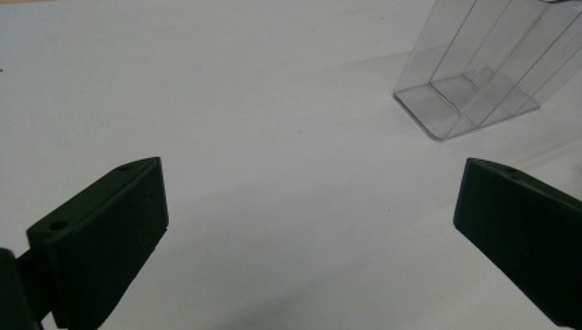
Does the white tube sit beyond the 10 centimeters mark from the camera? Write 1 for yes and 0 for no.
I can't see the white tube here.
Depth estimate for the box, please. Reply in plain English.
Somewhere near 18.6 centimeters.
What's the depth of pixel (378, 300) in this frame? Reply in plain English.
Around 15.0 centimeters.
